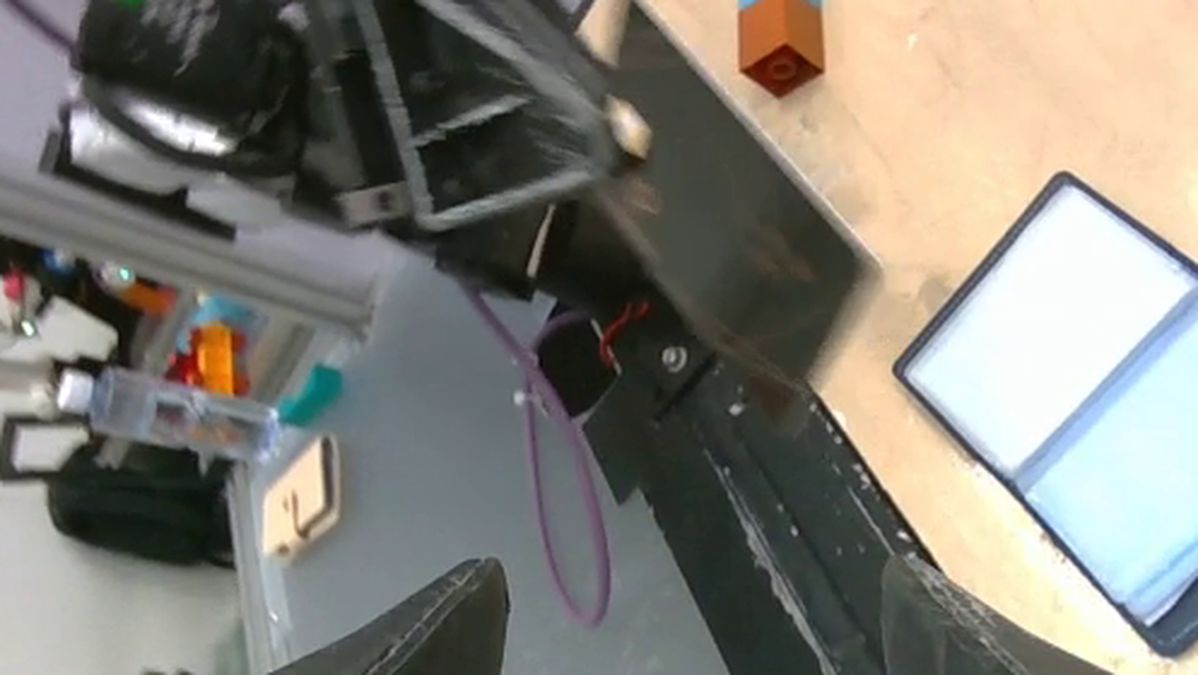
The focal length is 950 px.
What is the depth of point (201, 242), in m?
0.702
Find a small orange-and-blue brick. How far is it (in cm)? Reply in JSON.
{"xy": [782, 51], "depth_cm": 47.3}
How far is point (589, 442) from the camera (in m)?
0.553
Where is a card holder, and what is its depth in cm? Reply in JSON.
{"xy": [1184, 444], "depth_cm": 31.1}
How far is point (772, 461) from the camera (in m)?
0.453
